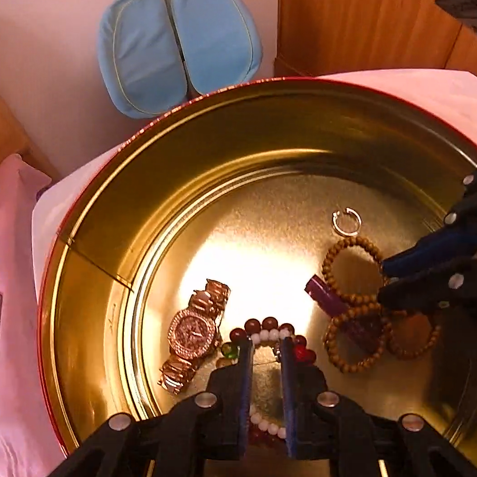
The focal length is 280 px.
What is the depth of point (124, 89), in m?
0.506
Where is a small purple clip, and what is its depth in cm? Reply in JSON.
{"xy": [324, 294], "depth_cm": 17.0}
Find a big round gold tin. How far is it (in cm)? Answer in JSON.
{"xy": [188, 153], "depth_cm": 16.0}
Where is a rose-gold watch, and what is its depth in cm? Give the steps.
Location: (191, 334)
Opposite edges: (172, 318), (213, 351)
Apparent size = √((213 - 172)² + (351 - 318)²) = 53 px
Actual size ≈ 3.1 cm
Depth = focal length × actual size / apparent size = 280 × 3.1 / 53 = 16.4 cm
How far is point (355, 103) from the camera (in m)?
0.147
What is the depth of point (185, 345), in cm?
15.4
